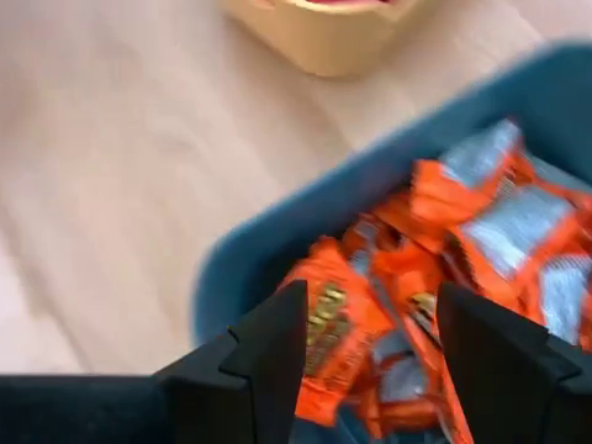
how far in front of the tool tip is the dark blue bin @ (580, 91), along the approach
9.0 cm

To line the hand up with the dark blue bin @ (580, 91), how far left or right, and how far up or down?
Right 9.7 cm, then up 4.9 cm

